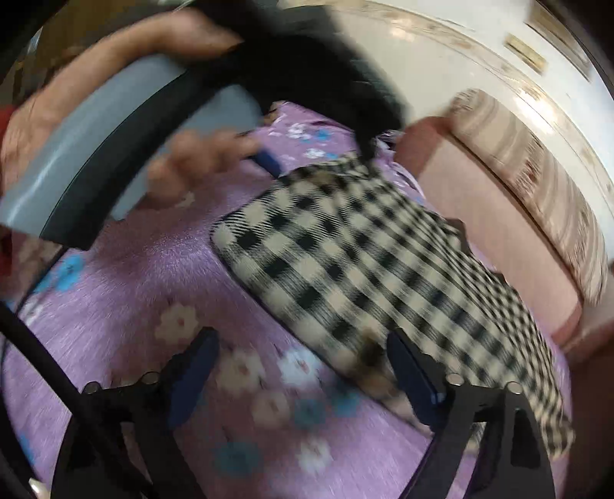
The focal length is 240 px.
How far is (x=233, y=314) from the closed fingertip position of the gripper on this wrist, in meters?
0.05

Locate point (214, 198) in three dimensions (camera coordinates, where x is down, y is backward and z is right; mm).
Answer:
(-63, -207, -84)

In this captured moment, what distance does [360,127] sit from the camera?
12.3 centimetres

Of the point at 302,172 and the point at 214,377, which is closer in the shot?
the point at 214,377

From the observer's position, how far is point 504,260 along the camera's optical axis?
1.407 ft

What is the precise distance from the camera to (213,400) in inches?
3.99

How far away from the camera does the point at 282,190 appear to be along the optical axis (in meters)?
0.19

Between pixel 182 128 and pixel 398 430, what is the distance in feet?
0.66

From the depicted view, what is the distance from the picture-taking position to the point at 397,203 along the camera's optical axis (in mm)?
267

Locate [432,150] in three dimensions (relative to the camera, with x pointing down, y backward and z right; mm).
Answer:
(-285, -474, 323)

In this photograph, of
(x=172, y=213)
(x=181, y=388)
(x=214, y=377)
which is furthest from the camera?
(x=172, y=213)

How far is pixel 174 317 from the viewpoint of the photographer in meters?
0.12

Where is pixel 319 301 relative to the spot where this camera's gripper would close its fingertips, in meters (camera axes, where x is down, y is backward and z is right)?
(-0.014, -0.013, 0.009)

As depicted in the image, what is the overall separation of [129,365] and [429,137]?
68.6cm

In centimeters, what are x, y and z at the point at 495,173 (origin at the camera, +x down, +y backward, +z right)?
(-22.0, -39.4, 46.2)

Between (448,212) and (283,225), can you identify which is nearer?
(283,225)

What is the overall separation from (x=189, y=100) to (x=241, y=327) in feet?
0.40

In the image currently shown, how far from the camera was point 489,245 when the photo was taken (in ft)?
1.46

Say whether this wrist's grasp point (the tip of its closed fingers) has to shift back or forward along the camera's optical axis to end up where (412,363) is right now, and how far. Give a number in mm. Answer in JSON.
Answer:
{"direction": "back", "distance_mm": 42}

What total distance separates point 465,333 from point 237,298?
190mm

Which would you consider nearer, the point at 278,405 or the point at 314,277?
the point at 278,405

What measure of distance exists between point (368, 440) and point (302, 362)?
0.07 meters

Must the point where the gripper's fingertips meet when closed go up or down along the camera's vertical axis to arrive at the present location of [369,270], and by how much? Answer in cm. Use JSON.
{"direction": "up", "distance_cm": 3.2}

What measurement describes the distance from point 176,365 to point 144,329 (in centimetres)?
4.9

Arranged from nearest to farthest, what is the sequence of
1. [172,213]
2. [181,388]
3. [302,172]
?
[181,388]
[172,213]
[302,172]

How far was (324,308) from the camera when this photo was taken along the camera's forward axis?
0.462 feet

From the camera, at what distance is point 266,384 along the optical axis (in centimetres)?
11.8
